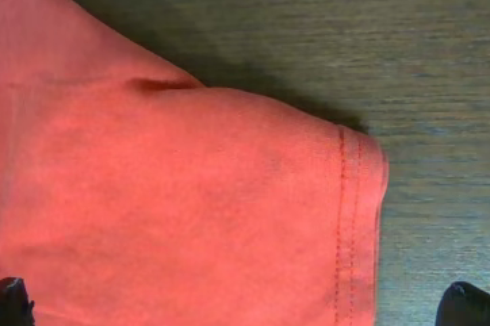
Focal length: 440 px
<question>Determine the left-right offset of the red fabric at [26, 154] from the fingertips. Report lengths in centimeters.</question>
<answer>left by 9.2 cm</answer>
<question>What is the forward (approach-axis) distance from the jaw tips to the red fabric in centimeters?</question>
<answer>~10.0 cm</answer>
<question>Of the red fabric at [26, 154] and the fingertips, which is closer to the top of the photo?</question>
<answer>the red fabric at [26, 154]</answer>
